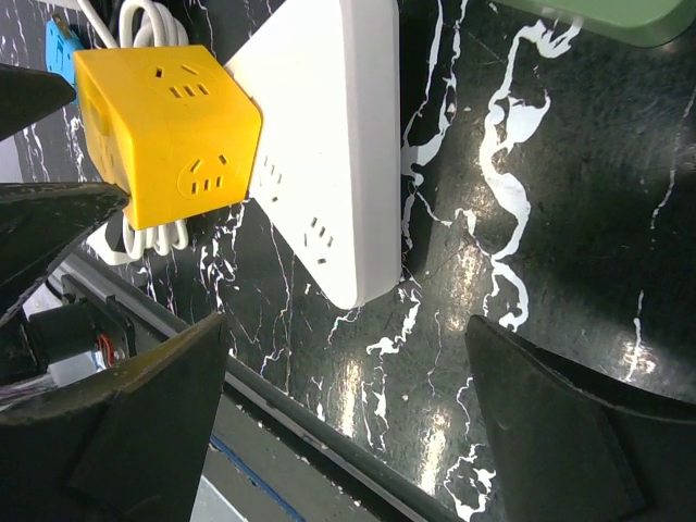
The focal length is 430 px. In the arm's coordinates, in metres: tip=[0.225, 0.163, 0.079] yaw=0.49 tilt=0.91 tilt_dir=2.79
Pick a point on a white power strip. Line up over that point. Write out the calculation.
White power strip: at (318, 67)
Going straight down, the gripper lands at: (443, 279)
Offset right in the picture ≈ -0.029 m
Offset up in the picture ≈ 0.089 m
Picture right, in the arm's axes = (cos(yaw), sin(yaw)) = (cos(0.49), sin(0.49)) = (0.882, 0.471)
Picture up, in the arm's axes = (-sin(yaw), cos(yaw)) = (-0.471, 0.882)
Move = offset right × picture right + offset up × picture up = -0.029 × (0.882, 0.471) + 0.089 × (-0.471, 0.882) = (-0.067, 0.065) m
New position = tip + move = (0.225, 0.163) + (-0.067, 0.065) = (0.158, 0.228) m
Distance to move = √((-0.067)² + 0.065²) = 0.093 m
Already lined up (within 0.02 m)? 0.093 ≥ 0.02, so no
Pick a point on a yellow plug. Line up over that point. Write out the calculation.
Yellow plug: at (172, 127)
Going straight down, the gripper lands at: (443, 279)
Offset right in the picture ≈ -0.077 m
Offset up in the picture ≈ 0.068 m
Picture right, in the arm's axes = (cos(yaw), sin(yaw)) = (cos(0.49), sin(0.49)) = (0.882, 0.471)
Picture up, in the arm's axes = (-sin(yaw), cos(yaw)) = (-0.471, 0.882)
Move = offset right × picture right + offset up × picture up = -0.077 × (0.882, 0.471) + 0.068 × (-0.471, 0.882) = (-0.100, 0.024) m
New position = tip + move = (0.225, 0.163) + (-0.100, 0.024) = (0.125, 0.187) m
Distance to move = √((-0.100)² + 0.024²) = 0.103 m
Already lined up (within 0.02 m)? 0.103 ≥ 0.02, so no
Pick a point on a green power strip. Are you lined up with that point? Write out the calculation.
Green power strip: at (636, 22)
Going straight down, the gripper lands at: (443, 279)
Offset right in the picture ≈ 0.069 m
Offset up in the picture ≈ 0.090 m
Picture right, in the arm's axes = (cos(yaw), sin(yaw)) = (cos(0.49), sin(0.49)) = (0.882, 0.471)
Picture up, in the arm's axes = (-sin(yaw), cos(yaw)) = (-0.471, 0.882)
Move = offset right × picture right + offset up × picture up = 0.069 × (0.882, 0.471) + 0.090 × (-0.471, 0.882) = (0.018, 0.112) m
New position = tip + move = (0.225, 0.163) + (0.018, 0.112) = (0.243, 0.275) m
Distance to move = √(0.018² + 0.112²) = 0.113 m
Lined up (within 0.02 m)? 0.113 ≥ 0.02, so no
